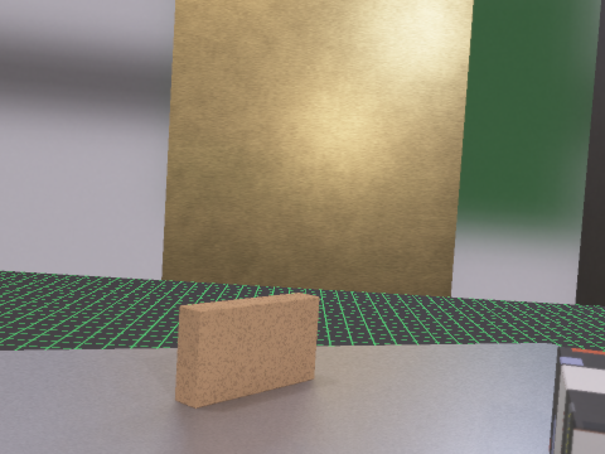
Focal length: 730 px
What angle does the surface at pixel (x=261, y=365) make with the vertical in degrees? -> 0 degrees
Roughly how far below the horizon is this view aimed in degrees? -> 4 degrees
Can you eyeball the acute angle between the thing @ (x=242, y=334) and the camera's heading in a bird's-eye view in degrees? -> 42 degrees
